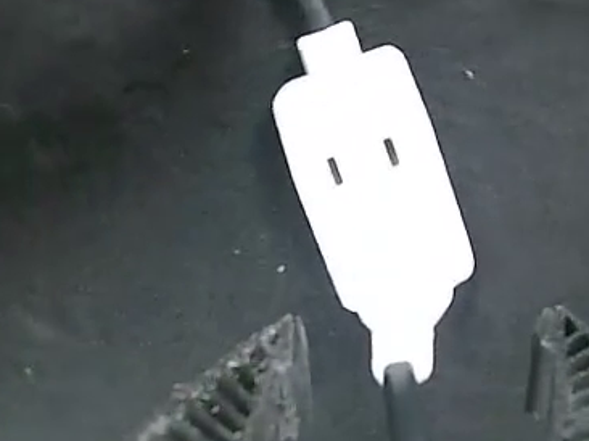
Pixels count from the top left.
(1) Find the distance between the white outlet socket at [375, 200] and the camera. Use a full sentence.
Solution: Seen from the camera, the white outlet socket at [375, 200] lies at a depth of 5.6 inches.
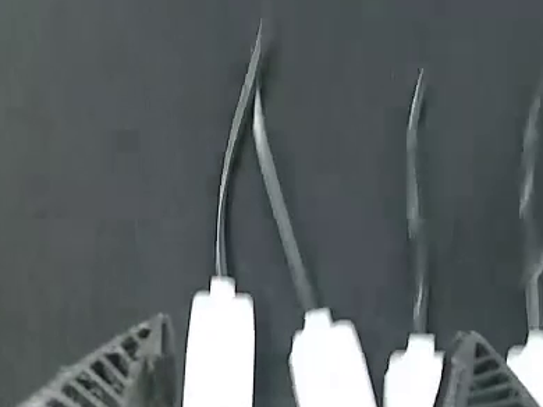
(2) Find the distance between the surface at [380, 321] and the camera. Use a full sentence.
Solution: Seen from the camera, the surface at [380, 321] lies at a depth of 11.7 inches.
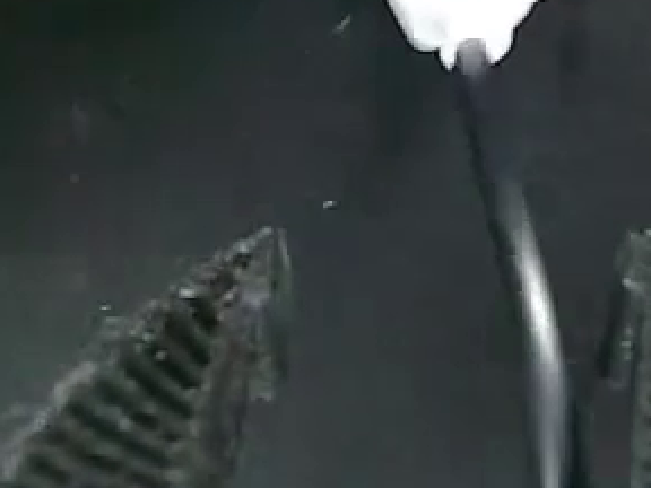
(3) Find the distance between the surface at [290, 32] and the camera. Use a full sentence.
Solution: Seen from the camera, the surface at [290, 32] lies at a depth of 7.8 inches.
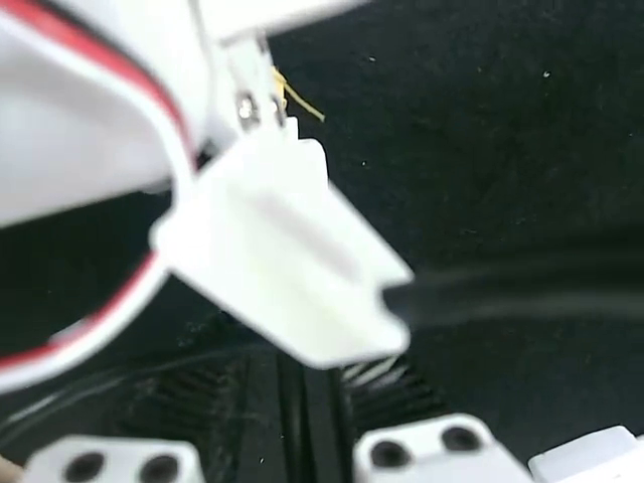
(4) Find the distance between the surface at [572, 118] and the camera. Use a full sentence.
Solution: Seen from the camera, the surface at [572, 118] lies at a depth of 6.0 inches.
